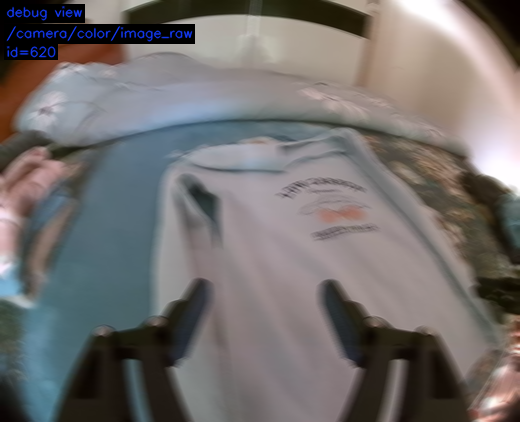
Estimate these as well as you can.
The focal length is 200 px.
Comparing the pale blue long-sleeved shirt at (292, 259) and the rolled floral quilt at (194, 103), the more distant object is the rolled floral quilt.
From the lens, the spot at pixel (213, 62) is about 117.8 cm away.
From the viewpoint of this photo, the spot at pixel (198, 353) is 13.4 cm away.
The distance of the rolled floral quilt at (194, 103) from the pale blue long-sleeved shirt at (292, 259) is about 46.0 cm.
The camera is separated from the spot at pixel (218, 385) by 11.8 cm.
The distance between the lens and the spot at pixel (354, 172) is 32.4 cm.
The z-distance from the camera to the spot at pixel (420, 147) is 50.8 cm.
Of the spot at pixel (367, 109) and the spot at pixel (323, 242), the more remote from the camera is the spot at pixel (367, 109).
